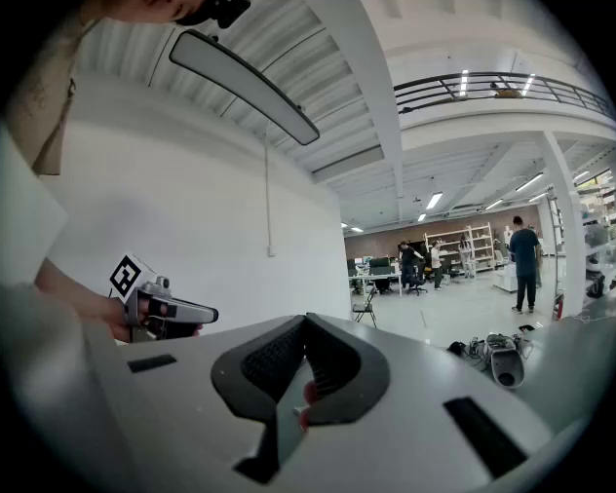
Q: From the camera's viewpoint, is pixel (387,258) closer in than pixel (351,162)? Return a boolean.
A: false
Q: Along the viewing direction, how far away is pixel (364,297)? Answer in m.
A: 4.45
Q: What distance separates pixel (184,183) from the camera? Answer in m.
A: 0.77
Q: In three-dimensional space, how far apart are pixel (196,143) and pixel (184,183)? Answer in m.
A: 0.36
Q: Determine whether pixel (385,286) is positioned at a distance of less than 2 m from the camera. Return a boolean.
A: false
